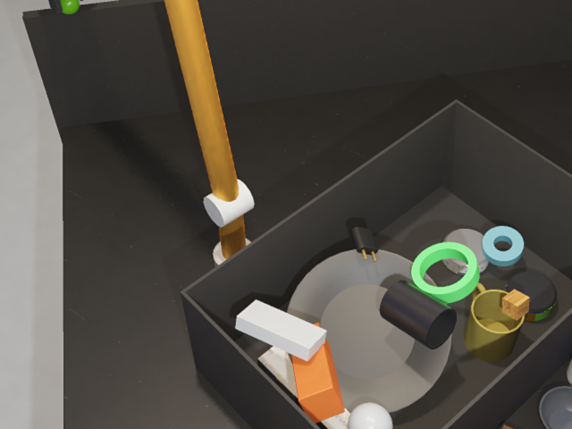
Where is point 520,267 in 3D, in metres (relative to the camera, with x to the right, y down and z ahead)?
(0.417, 0.094, 1.508)

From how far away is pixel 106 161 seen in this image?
5.583 feet

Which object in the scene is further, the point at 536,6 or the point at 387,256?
the point at 536,6

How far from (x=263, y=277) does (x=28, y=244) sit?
1.25 metres

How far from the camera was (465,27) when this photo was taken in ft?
5.73

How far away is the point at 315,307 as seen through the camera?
135.6 cm

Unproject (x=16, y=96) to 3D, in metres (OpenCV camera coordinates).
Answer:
(-0.890, -0.388, 2.804)

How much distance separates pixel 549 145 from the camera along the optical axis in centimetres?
170.4

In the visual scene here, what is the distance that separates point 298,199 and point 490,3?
0.56 m

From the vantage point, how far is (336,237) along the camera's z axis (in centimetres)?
145.7

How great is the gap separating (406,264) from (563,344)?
266 millimetres

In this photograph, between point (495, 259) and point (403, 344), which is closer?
point (403, 344)

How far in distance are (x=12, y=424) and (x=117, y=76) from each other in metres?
0.92

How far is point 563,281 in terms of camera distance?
1.49 m

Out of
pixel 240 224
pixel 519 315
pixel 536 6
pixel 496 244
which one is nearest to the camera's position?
pixel 519 315

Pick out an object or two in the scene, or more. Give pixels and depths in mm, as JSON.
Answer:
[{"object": "cube", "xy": [516, 305], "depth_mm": 1316}]

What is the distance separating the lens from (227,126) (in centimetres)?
175.8

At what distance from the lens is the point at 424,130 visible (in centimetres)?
144.9
